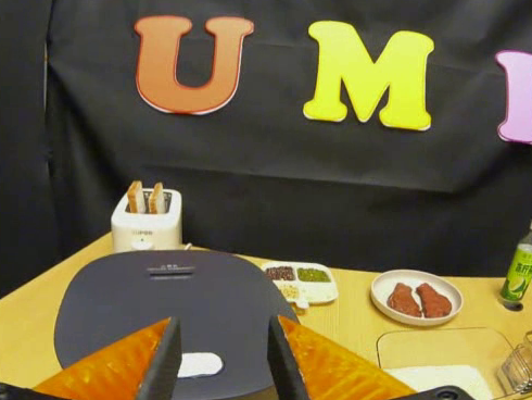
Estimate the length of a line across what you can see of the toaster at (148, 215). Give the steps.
Real span ≈ 12.8 cm
Edge pixels: (111, 217), (180, 215)
Span in pixels = sqrt((180 - 111)^2 + (217 - 215)^2) = 69 px
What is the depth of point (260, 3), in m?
0.82
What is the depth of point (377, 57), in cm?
82.4
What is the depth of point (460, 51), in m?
0.77
